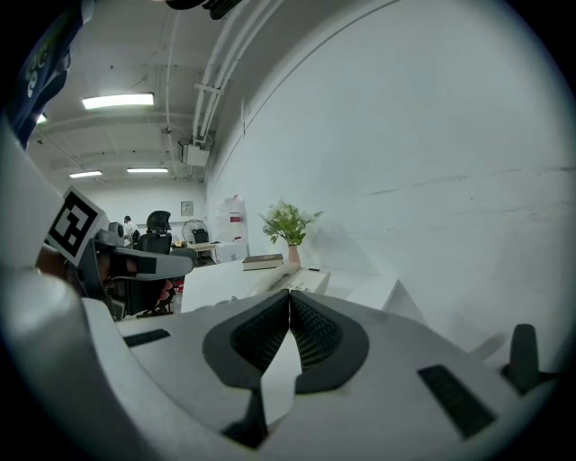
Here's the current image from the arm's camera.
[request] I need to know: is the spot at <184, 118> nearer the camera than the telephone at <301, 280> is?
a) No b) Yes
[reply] a) No
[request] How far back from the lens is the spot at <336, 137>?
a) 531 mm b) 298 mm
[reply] a) 531 mm
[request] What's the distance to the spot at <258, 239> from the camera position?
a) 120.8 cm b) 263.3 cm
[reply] a) 120.8 cm
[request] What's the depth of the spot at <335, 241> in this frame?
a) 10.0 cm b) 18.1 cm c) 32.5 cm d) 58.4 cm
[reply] d) 58.4 cm
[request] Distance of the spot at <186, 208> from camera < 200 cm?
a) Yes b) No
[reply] b) No
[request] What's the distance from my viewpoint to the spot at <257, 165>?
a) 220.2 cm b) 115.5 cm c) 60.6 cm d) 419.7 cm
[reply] b) 115.5 cm
